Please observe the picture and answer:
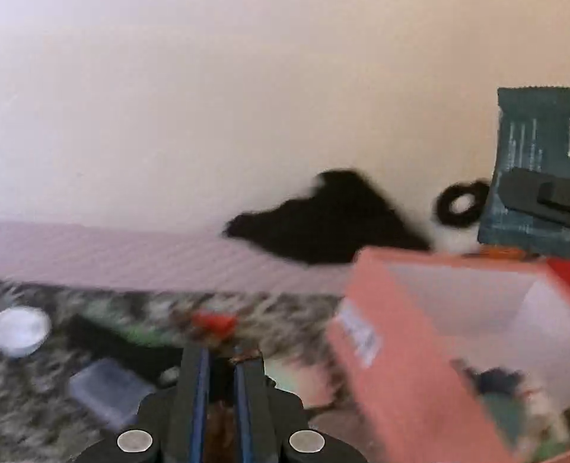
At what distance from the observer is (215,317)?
0.412 m

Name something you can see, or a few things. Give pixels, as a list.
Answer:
- pink box (402, 370)

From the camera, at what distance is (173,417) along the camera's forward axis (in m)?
0.076

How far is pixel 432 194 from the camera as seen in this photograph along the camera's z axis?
611 millimetres

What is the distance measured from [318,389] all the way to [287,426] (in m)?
0.300

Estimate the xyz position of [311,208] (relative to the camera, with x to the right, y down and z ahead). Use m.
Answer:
(0.040, -0.035, 0.564)

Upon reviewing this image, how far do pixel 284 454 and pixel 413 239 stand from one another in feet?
2.002

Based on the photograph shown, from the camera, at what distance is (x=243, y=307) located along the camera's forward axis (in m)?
0.441

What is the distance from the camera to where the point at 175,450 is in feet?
0.219

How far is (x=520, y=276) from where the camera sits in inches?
18.35

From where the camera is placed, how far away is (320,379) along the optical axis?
37.0 centimetres

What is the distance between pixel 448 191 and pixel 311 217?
0.264 metres

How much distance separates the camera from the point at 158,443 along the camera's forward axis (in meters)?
0.068

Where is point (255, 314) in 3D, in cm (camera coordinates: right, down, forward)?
(-3.3, 9.8, 43.6)
